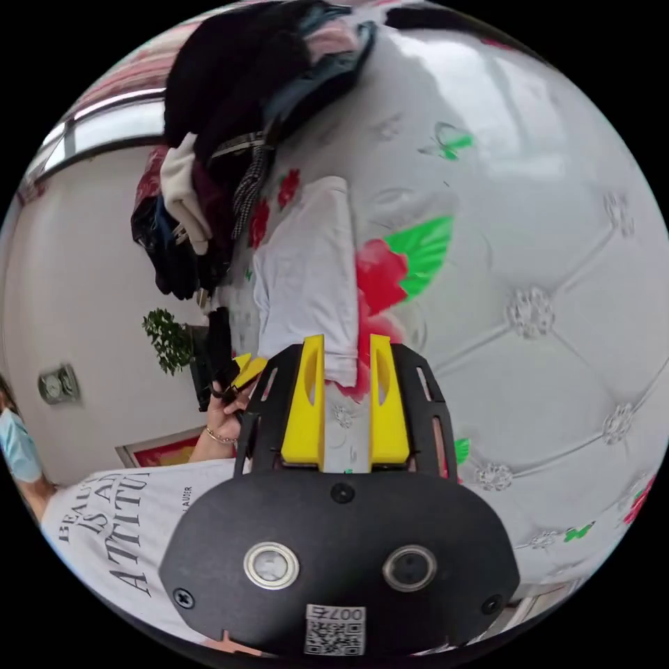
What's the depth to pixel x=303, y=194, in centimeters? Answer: It's roughly 23.4 cm from the lens.
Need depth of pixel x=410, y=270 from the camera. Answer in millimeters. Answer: It's roughly 138 mm from the lens.
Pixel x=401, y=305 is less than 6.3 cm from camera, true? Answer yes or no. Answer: No.
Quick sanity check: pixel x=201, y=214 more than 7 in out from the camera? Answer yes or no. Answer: Yes.
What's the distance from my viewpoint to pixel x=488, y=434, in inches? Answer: Maybe 3.9 in.
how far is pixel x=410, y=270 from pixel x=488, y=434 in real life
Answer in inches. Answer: 5.2 in or so.
